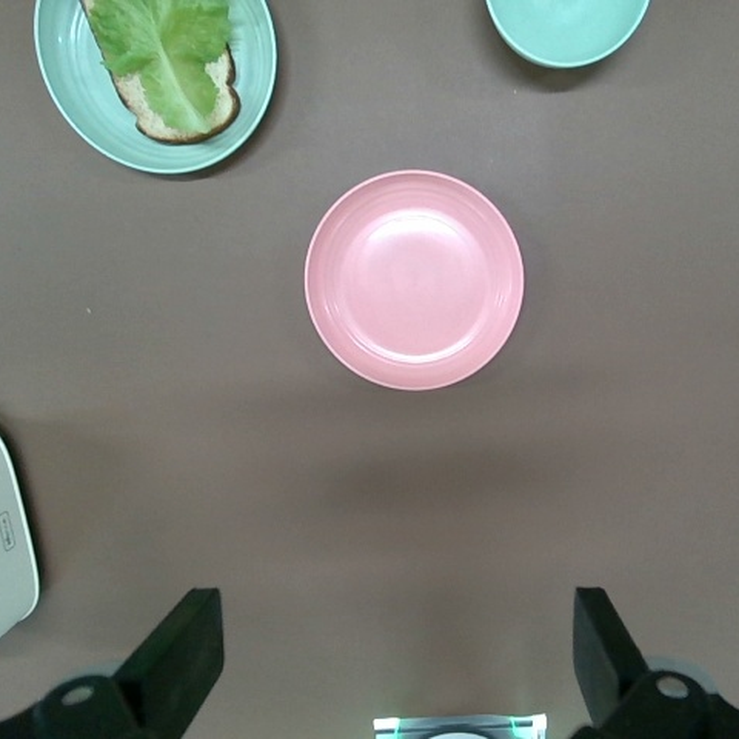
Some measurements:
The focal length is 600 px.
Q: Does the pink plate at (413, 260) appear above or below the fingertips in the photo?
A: Above
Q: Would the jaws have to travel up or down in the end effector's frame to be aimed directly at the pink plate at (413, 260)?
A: Up
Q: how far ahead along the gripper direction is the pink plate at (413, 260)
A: Approximately 15.9 inches
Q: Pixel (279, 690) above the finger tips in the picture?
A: No
